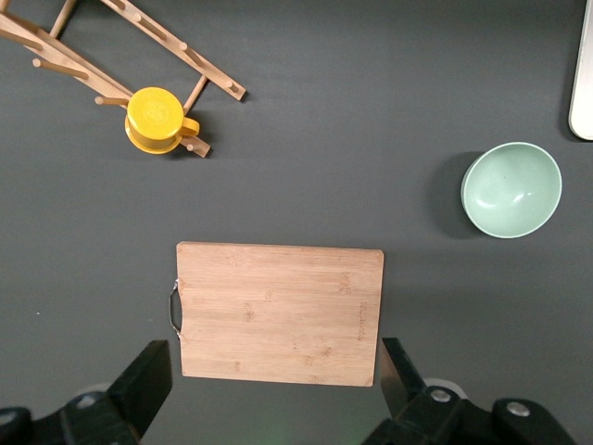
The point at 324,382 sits 24 in from the camera.
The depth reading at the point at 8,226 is 23 in.
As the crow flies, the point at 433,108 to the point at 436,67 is 2 in.
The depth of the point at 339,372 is 24 in.
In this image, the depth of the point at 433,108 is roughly 21 in.
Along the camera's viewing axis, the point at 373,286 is 23 in out.
